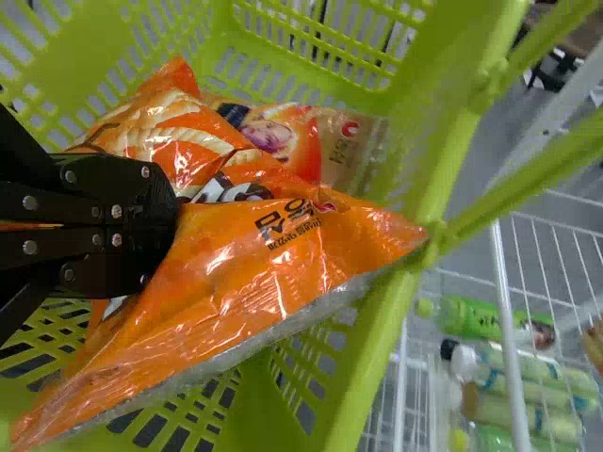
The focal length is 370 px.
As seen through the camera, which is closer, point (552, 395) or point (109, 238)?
point (109, 238)

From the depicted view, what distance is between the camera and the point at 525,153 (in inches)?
14.75

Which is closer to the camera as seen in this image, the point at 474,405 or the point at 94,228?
the point at 94,228

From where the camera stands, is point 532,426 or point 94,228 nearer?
point 94,228

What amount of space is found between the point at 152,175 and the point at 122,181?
0.65 inches

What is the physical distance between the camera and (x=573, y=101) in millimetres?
326

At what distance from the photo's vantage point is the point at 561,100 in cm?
33.1

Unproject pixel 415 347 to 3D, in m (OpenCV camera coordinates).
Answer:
(0.185, 0.210, 0.625)

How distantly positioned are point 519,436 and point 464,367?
255 mm

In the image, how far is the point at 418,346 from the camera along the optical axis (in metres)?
0.619

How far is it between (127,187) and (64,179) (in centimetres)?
2.8

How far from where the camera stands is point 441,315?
1.973 feet

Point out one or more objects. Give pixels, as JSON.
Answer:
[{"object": "green basket", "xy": [454, 169]}]

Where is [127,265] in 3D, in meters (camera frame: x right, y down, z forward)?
(-0.069, 0.016, 0.143)

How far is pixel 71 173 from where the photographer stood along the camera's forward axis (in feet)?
0.390

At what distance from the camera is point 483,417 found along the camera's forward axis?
0.489m

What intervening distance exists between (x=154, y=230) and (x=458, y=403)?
51.9cm

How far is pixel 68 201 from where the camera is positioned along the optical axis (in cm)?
11.8
